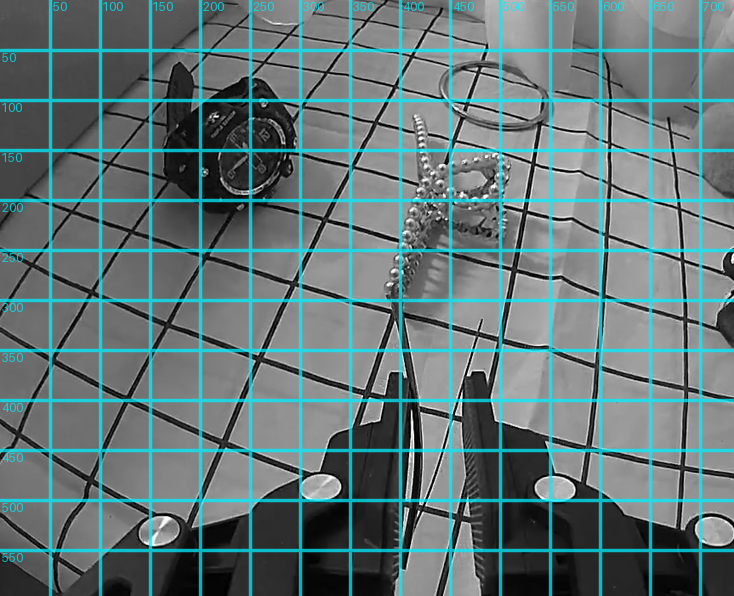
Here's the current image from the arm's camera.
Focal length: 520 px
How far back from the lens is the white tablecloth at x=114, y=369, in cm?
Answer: 21.2
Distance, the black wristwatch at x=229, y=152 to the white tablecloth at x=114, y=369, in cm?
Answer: 11.0
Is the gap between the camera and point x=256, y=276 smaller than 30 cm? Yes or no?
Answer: yes
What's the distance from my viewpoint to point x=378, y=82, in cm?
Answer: 31.5
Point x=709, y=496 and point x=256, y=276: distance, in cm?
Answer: 22.7
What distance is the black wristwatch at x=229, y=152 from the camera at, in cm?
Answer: 22.7
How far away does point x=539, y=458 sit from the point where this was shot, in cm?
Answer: 8.9
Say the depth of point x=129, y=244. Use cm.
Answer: 24.7
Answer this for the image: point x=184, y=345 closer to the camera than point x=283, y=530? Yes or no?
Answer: no
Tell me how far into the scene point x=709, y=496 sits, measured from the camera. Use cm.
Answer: 18.1
